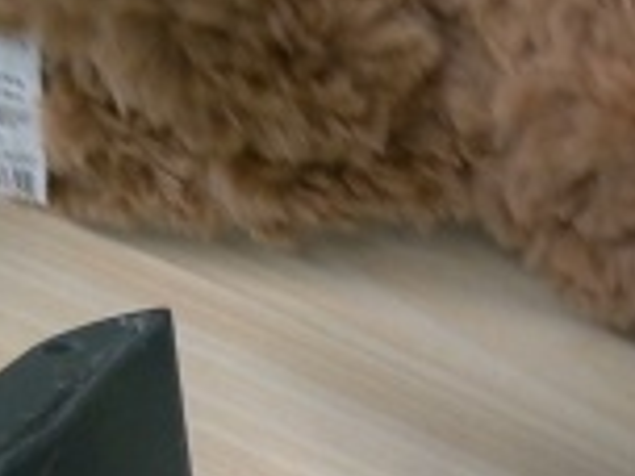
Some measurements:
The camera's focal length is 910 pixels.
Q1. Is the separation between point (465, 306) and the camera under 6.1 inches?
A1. no

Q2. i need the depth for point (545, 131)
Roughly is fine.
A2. 6 inches

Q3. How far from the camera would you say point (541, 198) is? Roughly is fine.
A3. 6 inches

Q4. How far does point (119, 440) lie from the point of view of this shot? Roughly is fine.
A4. 3 inches

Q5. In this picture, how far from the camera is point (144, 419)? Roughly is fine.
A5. 3 inches

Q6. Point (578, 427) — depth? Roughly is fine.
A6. 8 inches

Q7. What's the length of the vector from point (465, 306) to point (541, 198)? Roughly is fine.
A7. 2 inches

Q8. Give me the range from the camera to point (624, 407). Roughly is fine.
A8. 7 inches

